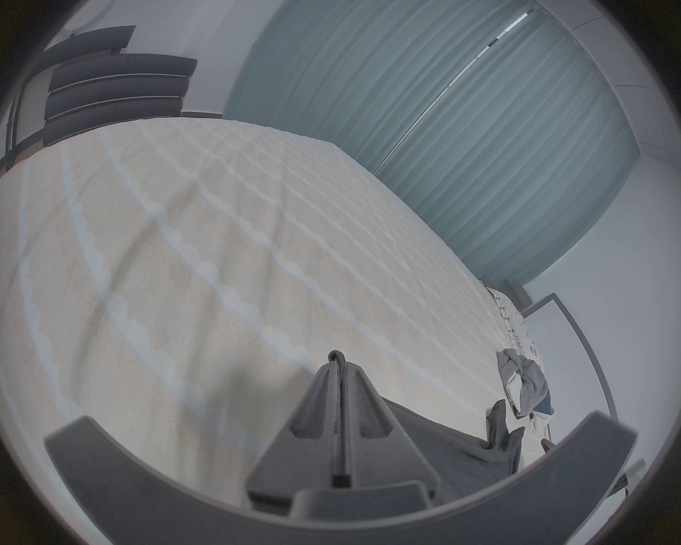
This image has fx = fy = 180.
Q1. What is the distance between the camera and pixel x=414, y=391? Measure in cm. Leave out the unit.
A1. 19.8

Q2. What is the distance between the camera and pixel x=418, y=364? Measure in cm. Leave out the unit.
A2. 23.3

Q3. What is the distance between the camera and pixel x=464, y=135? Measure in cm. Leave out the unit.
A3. 96.3

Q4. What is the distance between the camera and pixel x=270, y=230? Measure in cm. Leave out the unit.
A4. 22.3

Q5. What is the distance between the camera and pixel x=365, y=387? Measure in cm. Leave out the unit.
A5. 7.2

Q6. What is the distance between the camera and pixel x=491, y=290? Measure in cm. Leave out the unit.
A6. 115.9

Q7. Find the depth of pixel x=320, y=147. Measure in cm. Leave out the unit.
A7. 72.0

